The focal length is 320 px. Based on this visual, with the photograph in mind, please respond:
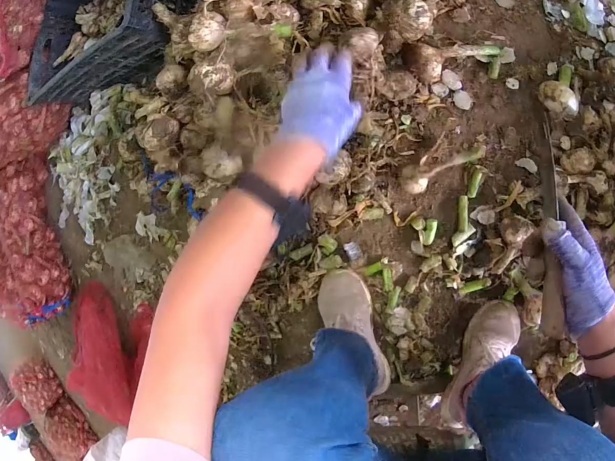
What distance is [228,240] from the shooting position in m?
0.27

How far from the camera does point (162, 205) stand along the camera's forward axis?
0.68 meters

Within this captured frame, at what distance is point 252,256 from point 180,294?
0.247 feet

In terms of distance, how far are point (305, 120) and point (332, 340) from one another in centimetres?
28.5

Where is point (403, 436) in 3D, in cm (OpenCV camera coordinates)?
(14.4, 32.6, 40.5)

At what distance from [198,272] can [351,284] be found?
31.7cm

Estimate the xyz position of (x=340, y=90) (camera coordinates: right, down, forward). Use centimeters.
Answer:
(3.0, -14.7, 30.9)

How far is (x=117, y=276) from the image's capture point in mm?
787

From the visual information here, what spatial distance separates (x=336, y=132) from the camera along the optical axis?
1.015ft

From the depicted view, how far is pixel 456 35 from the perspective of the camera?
389 millimetres

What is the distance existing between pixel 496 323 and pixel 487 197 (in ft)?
0.68

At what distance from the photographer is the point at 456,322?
0.50 meters

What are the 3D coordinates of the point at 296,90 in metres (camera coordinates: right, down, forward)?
(-0.016, -0.153, 0.322)

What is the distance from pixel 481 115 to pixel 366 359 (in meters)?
0.41

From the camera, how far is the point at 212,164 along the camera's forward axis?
1.445 feet

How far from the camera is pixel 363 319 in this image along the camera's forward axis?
49.1cm

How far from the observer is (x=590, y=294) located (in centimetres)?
19.2
